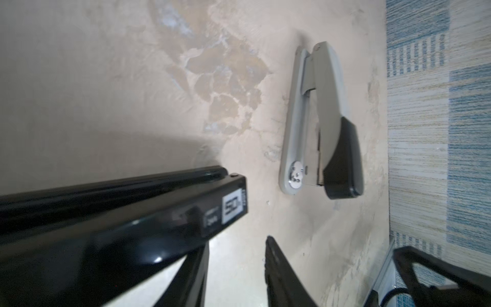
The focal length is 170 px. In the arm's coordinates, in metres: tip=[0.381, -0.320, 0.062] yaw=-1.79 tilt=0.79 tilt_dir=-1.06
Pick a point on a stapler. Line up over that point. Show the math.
Stapler: at (317, 72)
Where the gripper would land: (198, 222)
Gap right in the picture ~ 0.116 m
Gap up in the picture ~ 0.127 m
Picture right, in the arm's axes = (cos(yaw), sin(yaw)) = (cos(-1.79), sin(-1.79)) = (-0.217, -0.976)
Picture up, in the arm's axes = (-sin(yaw), cos(yaw)) = (0.976, -0.217)
Move = gap right * picture right + gap up * picture up = 0.116 * (-0.217, -0.976) + 0.127 * (0.976, -0.217) = (0.099, -0.141) m
Target = tip + move = (0.381, -0.320) + (0.099, -0.141) = (0.480, -0.461) m
Length of the move = sqrt(0.099**2 + (-0.141)**2) = 0.172 m
Lined up before the move (within 0.02 m)? 0.172 >= 0.02, so no
